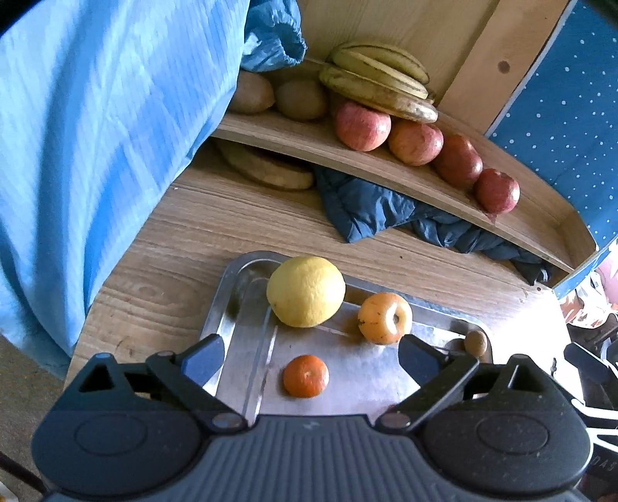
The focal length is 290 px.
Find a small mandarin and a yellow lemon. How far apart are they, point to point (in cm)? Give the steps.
Small mandarin: at (306, 376), depth ~ 18.8 cm
Yellow lemon: at (306, 292), depth ~ 20.2 cm
Difference in the image plane ~ 5.8 cm
Depth difference = 20.2 - 18.8 = 1.4 cm
Total distance = sqrt(difference in the image plane**2 + depth difference**2) = sqrt(5.8**2 + 1.4**2) = 6.0 cm
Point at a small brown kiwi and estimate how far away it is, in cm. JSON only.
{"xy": [476, 343], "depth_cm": 26.6}
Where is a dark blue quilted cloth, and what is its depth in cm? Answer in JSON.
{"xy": [386, 208], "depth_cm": 30.8}
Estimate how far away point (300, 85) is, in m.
0.26
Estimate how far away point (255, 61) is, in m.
0.23
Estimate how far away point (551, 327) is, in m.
0.36
